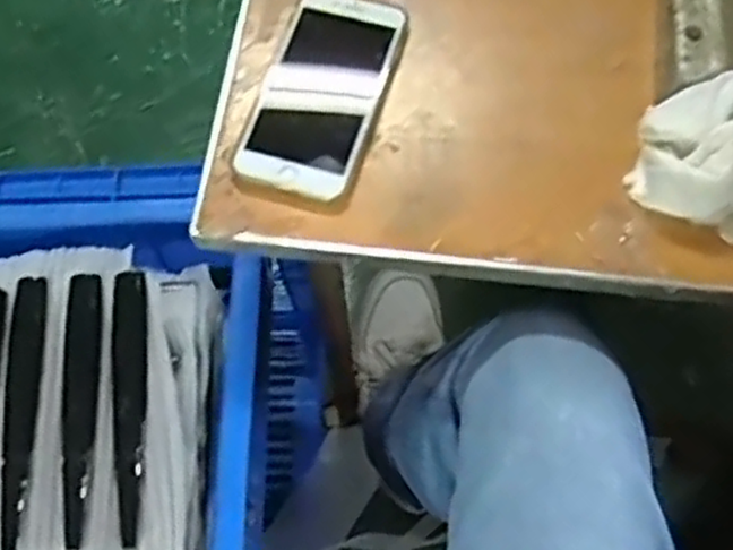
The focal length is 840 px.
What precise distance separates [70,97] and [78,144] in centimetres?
9.9

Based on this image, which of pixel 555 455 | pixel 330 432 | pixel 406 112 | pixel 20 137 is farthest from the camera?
pixel 20 137

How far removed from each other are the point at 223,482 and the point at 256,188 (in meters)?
0.21

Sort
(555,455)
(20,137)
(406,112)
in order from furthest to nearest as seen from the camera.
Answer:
(20,137) → (406,112) → (555,455)

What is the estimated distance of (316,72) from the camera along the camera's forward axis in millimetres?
567

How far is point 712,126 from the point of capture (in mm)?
497

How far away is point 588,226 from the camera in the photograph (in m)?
0.54

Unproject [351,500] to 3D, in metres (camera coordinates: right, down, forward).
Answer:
(-0.020, 0.293, 1.090)

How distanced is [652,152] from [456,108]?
130 millimetres

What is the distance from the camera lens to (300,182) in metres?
0.54

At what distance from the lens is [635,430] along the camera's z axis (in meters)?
0.52

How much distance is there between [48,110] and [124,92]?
0.13m

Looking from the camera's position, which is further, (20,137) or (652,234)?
(20,137)

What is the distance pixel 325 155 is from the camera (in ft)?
1.79

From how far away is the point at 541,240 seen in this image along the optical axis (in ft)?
1.74

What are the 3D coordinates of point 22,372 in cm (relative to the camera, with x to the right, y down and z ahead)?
(-22.7, 6.4, 55.2)

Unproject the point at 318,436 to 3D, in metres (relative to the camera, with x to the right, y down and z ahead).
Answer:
(-0.066, 0.220, 1.147)

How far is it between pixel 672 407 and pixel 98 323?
34.37 inches

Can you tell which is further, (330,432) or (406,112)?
(330,432)

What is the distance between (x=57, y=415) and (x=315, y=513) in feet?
1.98

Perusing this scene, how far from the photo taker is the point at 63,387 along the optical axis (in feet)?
1.80

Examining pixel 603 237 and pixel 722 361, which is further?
pixel 722 361

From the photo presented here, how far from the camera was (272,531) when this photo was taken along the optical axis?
3.543 ft
